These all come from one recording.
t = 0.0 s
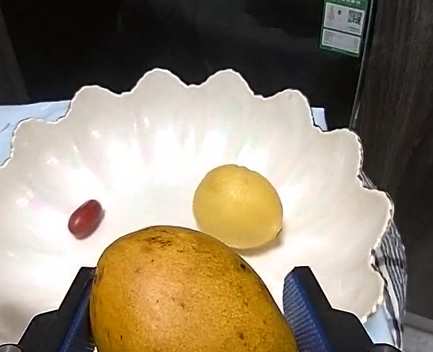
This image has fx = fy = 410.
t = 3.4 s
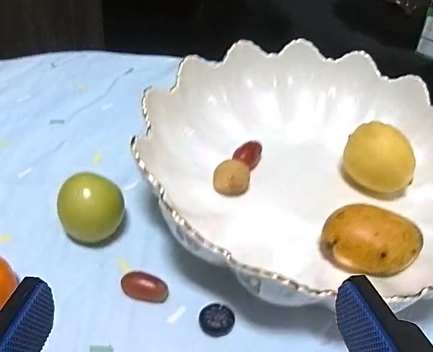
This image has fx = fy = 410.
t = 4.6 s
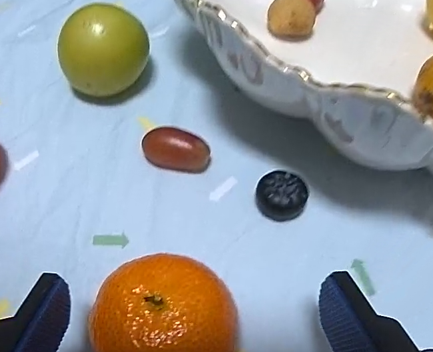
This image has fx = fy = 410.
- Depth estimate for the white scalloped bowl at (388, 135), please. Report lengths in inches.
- roughly 4.9 inches
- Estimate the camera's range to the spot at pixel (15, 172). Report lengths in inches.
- roughly 7.2 inches
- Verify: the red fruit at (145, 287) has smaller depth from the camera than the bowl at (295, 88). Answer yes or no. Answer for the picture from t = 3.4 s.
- yes
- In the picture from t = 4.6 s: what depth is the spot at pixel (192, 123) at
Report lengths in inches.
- roughly 7.9 inches
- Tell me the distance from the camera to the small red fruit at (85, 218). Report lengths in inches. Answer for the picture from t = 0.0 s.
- roughly 11.6 inches
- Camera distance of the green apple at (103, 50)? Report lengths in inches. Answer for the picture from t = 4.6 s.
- roughly 7.2 inches
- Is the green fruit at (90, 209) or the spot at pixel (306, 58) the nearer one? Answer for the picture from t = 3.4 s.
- the green fruit at (90, 209)
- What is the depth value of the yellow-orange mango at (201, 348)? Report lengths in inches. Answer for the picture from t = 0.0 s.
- roughly 3.4 inches
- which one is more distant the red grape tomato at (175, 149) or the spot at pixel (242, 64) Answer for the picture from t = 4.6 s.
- the red grape tomato at (175, 149)
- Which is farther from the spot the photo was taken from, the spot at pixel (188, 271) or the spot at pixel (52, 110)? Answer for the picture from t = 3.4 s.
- the spot at pixel (52, 110)
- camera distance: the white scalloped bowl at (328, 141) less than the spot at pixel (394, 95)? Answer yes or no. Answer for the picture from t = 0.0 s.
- yes
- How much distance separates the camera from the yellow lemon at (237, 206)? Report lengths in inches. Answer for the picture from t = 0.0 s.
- roughly 10.3 inches
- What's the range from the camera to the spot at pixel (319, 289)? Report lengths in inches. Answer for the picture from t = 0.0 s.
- roughly 4.0 inches
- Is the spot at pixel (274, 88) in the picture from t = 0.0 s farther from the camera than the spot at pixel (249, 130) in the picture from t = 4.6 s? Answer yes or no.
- yes
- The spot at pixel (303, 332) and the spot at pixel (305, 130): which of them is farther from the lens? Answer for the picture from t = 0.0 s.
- the spot at pixel (305, 130)
